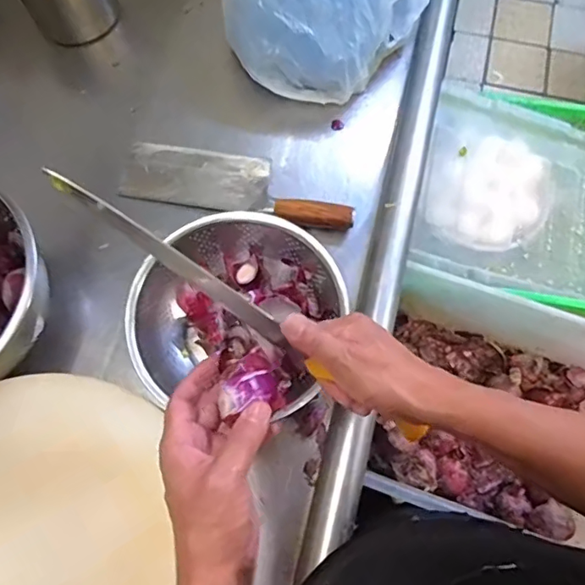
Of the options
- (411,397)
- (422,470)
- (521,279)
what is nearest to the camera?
(411,397)

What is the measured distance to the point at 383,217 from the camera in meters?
0.653

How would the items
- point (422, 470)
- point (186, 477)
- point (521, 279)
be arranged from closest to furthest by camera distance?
point (186, 477) → point (422, 470) → point (521, 279)

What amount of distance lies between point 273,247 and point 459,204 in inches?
14.98

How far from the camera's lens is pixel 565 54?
72.74 inches

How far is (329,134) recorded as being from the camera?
721 mm

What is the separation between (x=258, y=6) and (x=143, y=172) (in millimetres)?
252

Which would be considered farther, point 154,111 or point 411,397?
point 154,111

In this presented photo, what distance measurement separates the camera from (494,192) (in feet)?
2.852

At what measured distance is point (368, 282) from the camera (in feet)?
2.073

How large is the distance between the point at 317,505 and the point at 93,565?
0.226m

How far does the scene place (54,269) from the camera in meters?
0.665

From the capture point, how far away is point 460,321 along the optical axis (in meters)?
0.835

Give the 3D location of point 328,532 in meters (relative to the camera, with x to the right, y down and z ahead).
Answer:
(0.037, 0.244, 0.524)

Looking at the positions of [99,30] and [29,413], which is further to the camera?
[99,30]

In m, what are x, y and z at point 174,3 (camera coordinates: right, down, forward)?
(-0.178, -0.436, 0.790)

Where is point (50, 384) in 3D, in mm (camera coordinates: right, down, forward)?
(-238, 91, 509)

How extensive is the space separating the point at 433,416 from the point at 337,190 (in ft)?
1.281

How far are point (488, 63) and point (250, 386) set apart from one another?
73.24 inches

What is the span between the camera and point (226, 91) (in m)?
0.734

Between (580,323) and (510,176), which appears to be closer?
(580,323)

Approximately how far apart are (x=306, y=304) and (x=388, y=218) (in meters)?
0.163

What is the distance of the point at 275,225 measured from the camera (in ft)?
1.951
